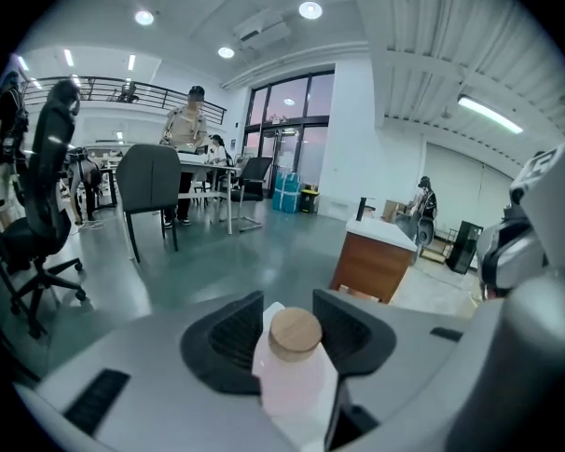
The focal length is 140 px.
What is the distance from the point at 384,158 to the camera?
250.2 cm

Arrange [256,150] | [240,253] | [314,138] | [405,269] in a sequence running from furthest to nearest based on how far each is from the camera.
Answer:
[256,150] > [314,138] > [240,253] > [405,269]

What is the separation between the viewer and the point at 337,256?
1.378m

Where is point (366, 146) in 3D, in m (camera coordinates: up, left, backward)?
(1.797, -1.908, -2.626)

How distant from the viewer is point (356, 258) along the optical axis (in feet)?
2.369

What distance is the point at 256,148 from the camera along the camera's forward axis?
453.4cm

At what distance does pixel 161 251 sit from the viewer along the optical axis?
96.1cm

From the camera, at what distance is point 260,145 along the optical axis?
442.9 centimetres

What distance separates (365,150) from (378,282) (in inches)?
124.11

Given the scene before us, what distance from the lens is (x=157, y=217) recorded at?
1.606 metres

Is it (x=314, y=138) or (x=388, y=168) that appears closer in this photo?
(x=388, y=168)

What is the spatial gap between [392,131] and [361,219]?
3.099m

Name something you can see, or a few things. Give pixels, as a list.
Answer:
- round cork cap [296,331]
- bottle [294,382]

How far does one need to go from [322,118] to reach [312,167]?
139.5 cm

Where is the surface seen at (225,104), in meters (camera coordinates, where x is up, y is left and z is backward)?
(4.929, 2.372, -4.409)

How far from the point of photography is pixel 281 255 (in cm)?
126.3

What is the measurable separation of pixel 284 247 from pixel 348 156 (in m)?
2.790

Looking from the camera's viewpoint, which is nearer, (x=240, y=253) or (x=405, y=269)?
(x=405, y=269)
